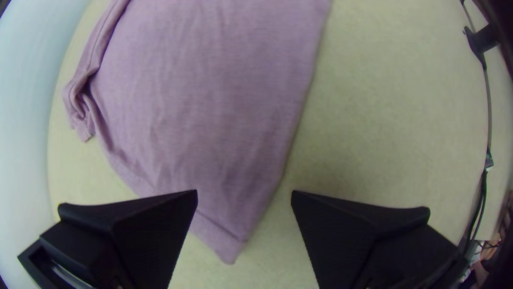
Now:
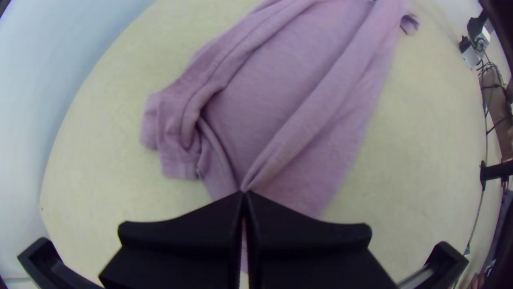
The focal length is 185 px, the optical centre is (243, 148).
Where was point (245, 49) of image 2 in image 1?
[104, 34]
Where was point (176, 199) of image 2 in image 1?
[90, 157]
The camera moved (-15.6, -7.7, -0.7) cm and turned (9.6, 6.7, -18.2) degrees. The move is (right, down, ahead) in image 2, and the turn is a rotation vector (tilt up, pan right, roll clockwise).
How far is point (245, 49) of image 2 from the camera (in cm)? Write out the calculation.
In image 1: (104, 34)
Lens distortion: too large to triangulate
Depth by eye ≈ 17.4 cm
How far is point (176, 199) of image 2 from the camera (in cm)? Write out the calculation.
In image 1: (90, 157)
Lens distortion: too large to triangulate
Depth by eye ≈ 16.6 cm
